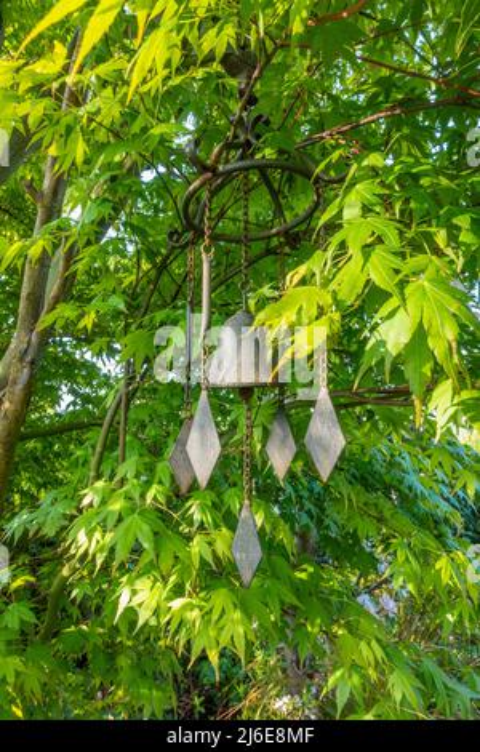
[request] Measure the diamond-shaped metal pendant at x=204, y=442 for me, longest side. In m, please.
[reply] around 0.13 m
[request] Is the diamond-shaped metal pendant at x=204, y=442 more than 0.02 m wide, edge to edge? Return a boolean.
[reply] true
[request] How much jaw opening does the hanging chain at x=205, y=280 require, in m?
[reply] around 0.01 m
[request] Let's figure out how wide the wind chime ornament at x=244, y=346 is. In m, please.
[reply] around 0.19 m
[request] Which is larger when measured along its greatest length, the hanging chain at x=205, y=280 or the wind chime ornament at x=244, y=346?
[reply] the wind chime ornament
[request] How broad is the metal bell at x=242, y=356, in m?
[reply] around 0.11 m
